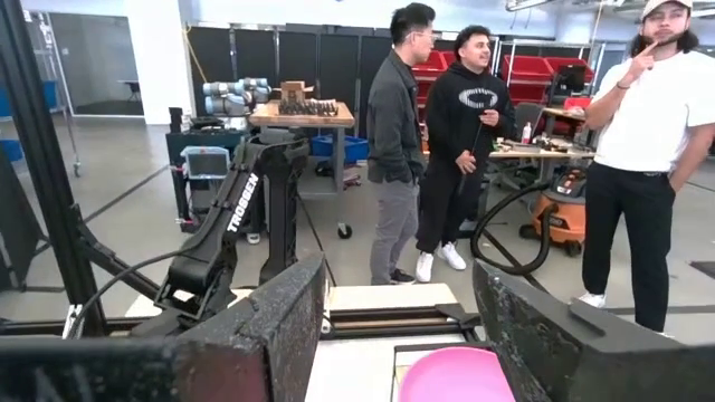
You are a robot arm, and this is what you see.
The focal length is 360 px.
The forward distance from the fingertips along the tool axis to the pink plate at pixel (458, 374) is 0.212 m.
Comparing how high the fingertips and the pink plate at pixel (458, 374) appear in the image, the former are higher.
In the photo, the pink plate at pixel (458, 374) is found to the right of the gripper.
